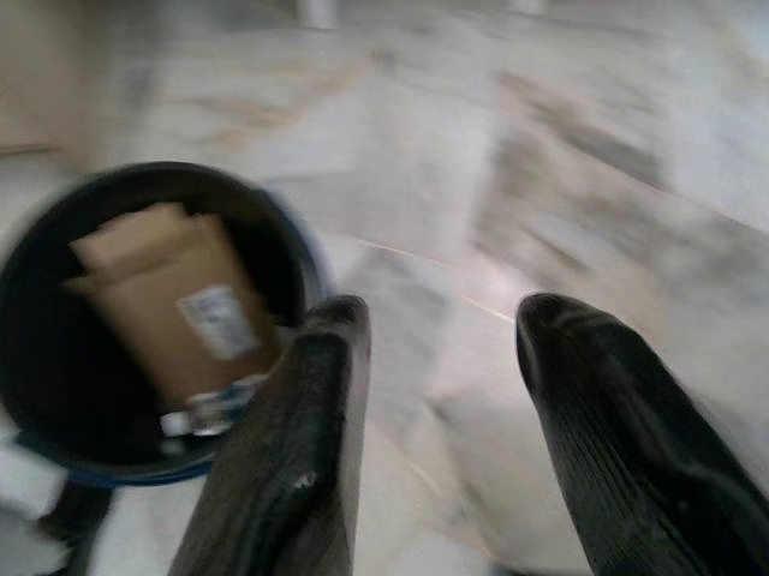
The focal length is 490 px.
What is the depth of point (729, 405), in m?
0.765
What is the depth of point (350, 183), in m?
0.810
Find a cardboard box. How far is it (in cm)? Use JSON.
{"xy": [166, 282], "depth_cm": 54.0}
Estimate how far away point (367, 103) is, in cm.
84.8
